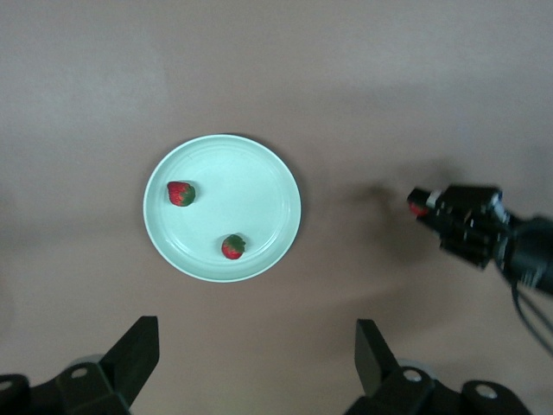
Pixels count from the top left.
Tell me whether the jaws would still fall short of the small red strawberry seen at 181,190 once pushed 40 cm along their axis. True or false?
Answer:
false
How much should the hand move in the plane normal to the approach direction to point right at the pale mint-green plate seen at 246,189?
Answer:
3.4 cm to the left and 6.6 cm up
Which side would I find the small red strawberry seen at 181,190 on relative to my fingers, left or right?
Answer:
left
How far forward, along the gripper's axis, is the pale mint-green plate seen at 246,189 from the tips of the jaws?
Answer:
roughly 29.0 cm
